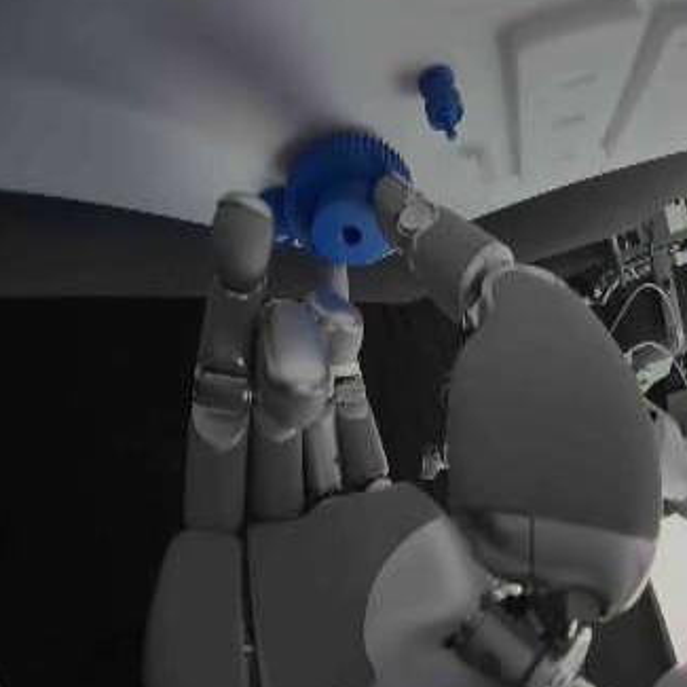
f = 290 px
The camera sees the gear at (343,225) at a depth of 12.1 cm.
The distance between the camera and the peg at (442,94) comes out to 7.7 cm.
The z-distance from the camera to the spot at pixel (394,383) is 117.6 cm.
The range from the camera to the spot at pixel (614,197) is 21.0 cm.
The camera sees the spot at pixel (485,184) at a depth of 16.4 cm.
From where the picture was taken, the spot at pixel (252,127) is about 9.4 cm away.
